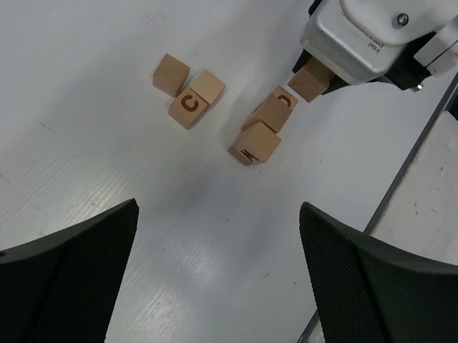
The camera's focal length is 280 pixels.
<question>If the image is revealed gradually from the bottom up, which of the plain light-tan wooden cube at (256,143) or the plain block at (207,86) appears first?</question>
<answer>the plain light-tan wooden cube</answer>
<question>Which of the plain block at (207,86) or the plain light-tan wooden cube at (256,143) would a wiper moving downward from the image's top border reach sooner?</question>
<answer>the plain block</answer>
